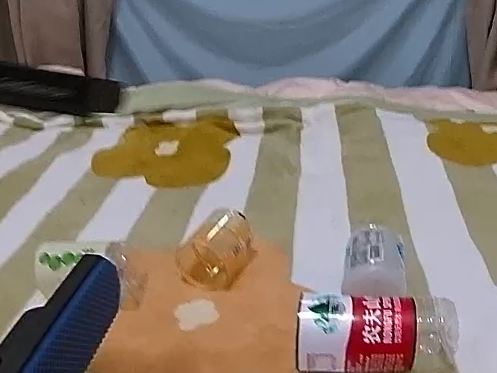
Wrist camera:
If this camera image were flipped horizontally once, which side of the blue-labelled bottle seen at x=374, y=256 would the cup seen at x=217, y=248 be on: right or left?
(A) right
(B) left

(A) right

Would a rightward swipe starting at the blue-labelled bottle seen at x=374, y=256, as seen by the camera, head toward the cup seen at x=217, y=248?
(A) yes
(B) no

(B) no

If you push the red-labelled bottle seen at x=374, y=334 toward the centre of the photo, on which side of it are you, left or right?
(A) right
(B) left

(A) right

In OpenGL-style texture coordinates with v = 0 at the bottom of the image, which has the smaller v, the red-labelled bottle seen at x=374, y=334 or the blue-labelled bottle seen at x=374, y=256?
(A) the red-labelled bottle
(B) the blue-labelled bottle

(A) the red-labelled bottle

